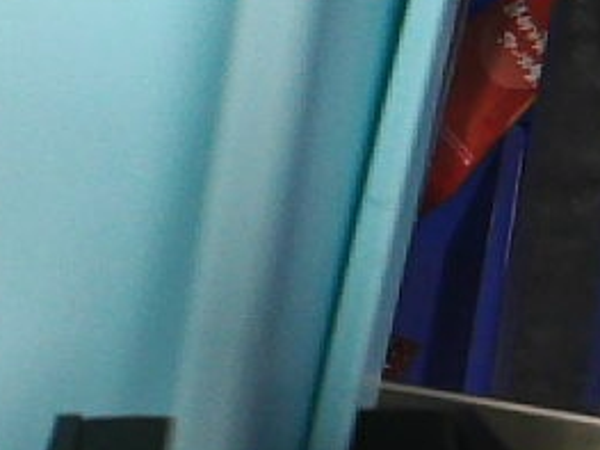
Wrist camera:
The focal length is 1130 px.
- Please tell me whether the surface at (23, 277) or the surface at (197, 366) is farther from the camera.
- The surface at (23, 277)
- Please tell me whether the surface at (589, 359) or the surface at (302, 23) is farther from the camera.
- The surface at (589, 359)
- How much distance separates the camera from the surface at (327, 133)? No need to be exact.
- 111 millimeters
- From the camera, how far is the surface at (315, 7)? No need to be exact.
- 104 millimeters
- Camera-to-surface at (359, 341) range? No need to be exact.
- 113 millimeters
